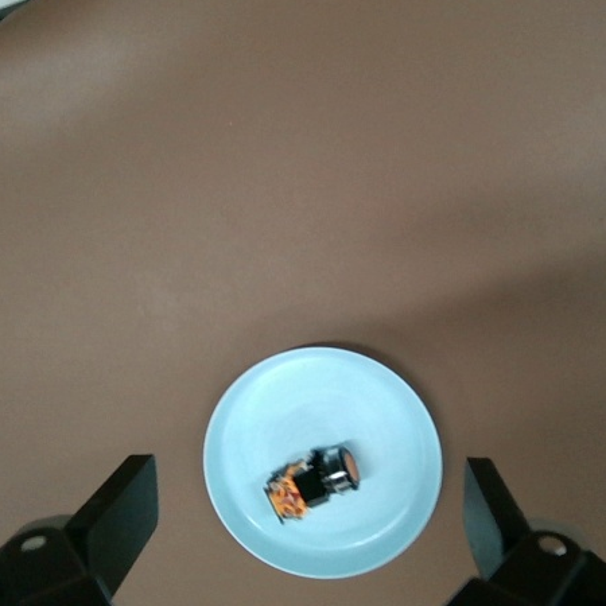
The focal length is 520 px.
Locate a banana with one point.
I can't spot any banana.
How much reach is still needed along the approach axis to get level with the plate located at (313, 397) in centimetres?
24.7cm
